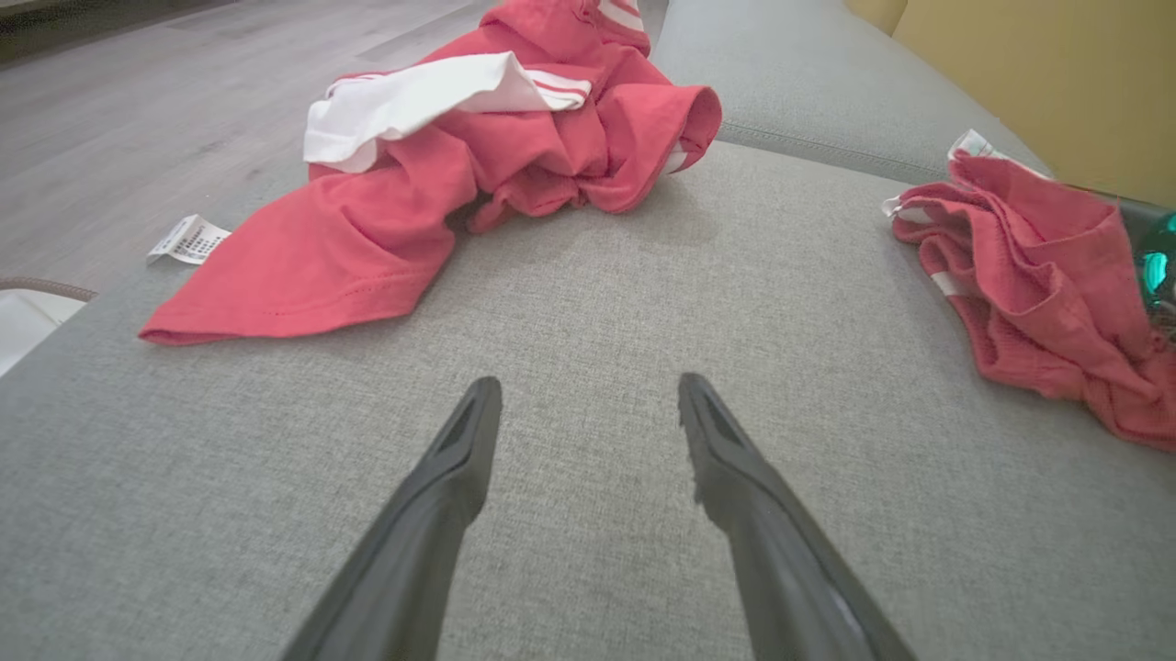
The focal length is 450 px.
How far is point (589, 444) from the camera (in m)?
0.159
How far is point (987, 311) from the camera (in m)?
0.213
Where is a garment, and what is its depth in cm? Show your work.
Location: (533, 117)
Edges: (185, 284), (652, 65)
Apparent size = √((652 - 185)² + (284 - 65)²) = 516 px
True size ≈ 25.9 cm
Distance from the camera = focal length × true size / apparent size = 450 × 25.9 / 516 = 22.6 cm
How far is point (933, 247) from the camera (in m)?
0.244
